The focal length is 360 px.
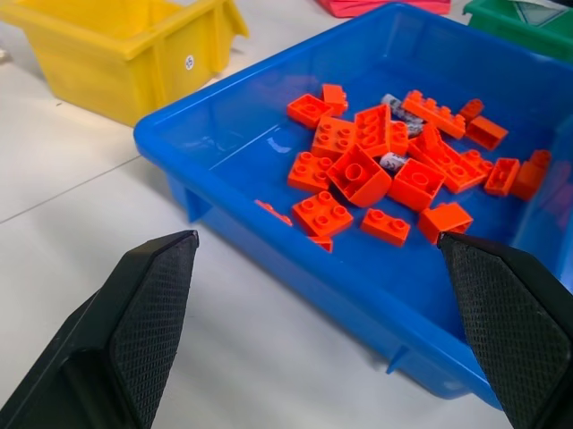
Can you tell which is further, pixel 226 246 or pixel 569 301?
pixel 226 246

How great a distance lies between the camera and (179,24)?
265mm

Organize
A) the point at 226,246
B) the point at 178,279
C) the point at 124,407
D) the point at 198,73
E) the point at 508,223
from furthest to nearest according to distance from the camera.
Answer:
the point at 198,73, the point at 508,223, the point at 226,246, the point at 178,279, the point at 124,407

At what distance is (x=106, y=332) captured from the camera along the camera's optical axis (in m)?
0.057

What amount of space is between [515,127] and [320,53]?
210 mm

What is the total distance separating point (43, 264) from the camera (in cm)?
20.6

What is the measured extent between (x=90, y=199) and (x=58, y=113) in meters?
0.111

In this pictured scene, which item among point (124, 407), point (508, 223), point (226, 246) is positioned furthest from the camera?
point (508, 223)

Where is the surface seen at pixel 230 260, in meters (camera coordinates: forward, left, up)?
(0.216, 0.034, -0.027)

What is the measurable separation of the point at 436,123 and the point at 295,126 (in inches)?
5.00

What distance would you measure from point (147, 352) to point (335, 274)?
0.095m

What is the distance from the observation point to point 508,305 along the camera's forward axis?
7.0 cm

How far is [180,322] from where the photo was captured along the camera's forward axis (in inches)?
3.38

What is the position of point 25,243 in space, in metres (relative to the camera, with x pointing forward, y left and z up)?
(0.213, 0.158, -0.017)

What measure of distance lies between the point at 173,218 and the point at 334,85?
0.648 feet

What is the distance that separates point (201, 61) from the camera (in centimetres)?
32.2

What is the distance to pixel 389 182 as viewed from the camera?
244 millimetres

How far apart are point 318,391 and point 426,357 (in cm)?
6.6

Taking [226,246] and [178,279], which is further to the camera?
[226,246]

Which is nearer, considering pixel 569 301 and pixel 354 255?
pixel 569 301

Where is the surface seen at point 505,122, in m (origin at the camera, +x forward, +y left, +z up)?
(0.351, -0.221, 0.094)

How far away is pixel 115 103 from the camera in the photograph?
276mm

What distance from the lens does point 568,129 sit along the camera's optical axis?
0.330m
